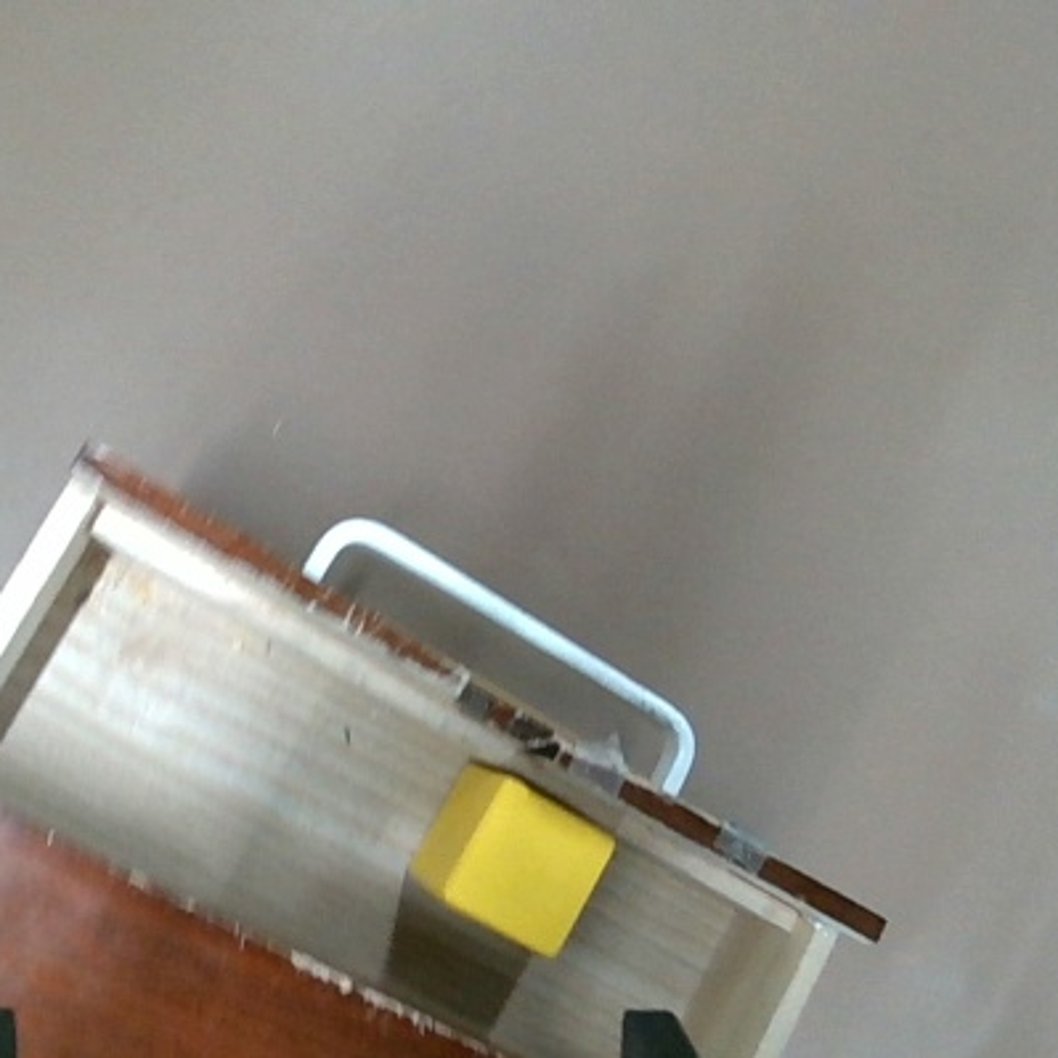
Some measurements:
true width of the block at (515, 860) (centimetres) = 6.2
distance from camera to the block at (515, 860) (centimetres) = 36.1
